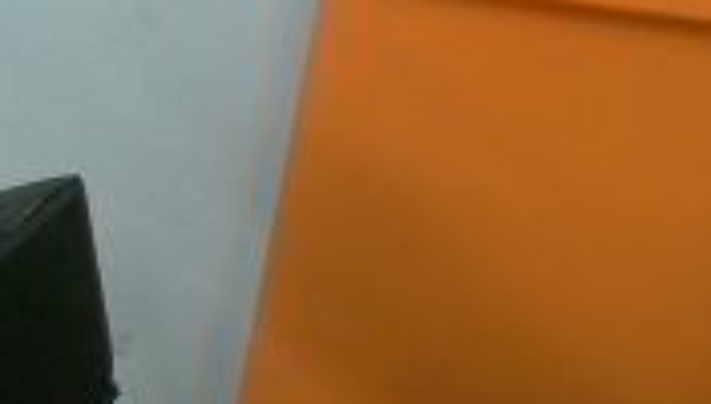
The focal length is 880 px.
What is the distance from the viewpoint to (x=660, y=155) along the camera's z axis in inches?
4.30

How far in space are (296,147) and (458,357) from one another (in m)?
0.04

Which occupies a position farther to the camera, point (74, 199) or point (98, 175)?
point (98, 175)

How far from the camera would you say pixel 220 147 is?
5.23 inches

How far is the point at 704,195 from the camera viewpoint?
0.11m

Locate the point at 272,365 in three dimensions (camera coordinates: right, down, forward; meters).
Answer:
(-0.010, 0.021, 0.115)

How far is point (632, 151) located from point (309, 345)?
49 mm

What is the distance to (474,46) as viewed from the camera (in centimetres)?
11.6

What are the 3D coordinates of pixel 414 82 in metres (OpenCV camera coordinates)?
(0.008, -0.016, 0.117)

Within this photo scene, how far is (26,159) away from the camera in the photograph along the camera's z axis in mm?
140

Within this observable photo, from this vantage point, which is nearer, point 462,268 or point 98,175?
point 462,268

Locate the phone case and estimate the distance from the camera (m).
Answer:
(571, 329), 0.108 m

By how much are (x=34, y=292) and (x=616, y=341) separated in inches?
2.63

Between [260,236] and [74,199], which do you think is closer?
[74,199]

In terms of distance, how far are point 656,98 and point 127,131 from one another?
0.253 feet

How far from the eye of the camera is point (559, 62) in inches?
4.47

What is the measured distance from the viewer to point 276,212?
11.9cm

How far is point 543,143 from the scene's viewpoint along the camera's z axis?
4.43 inches
